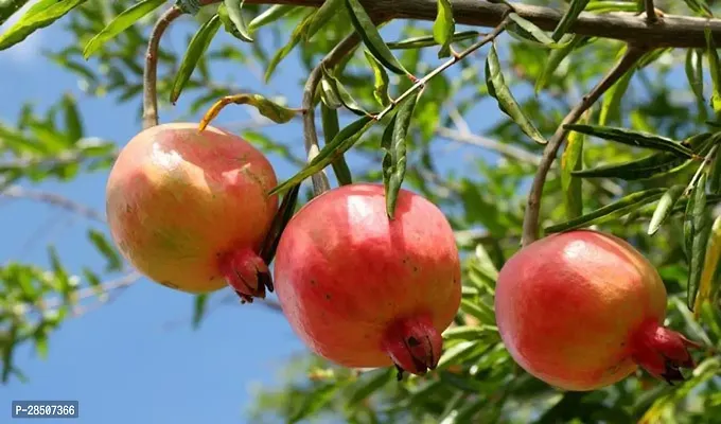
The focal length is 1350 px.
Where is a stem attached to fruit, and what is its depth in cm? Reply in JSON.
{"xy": [561, 138], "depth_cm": 68.5}
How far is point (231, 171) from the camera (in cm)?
60.6
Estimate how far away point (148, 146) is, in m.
0.61
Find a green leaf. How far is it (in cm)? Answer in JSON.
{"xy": [647, 162], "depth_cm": 65.9}
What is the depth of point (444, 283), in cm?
58.1
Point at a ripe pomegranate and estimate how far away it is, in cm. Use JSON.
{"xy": [586, 313], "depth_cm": 59.4}
